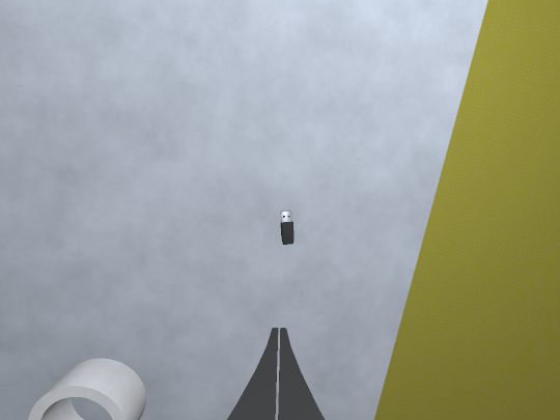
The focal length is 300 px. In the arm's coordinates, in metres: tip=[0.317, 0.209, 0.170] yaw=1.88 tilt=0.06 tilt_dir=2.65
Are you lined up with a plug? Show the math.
Plug: pixel (286, 227)
Going straight down, the gripper lands at: (273, 236)
Gap right in the picture ≈ 0.014 m
Gap up in the picture ≈ 0.011 m
Picture right, in the arm's axes = (cos(yaw), sin(yaw)) = (cos(1.88), sin(1.88)) = (-0.304, 0.953)
Picture up, in the arm's axes = (-sin(yaw), cos(yaw)) = (-0.953, -0.304)
Move = gap right × picture right + gap up × picture up = 0.014 × (-0.304, 0.953) + 0.011 × (-0.953, -0.304) = (-0.015, 0.010) m
New position = tip + move = (0.317, 0.209) + (-0.015, 0.010) = (0.302, 0.219) m
Length of the move = √((-0.015)² + 0.010²) = 0.018 m
Lined up (within 0.02 m)? 0.018 < 0.02, so yes
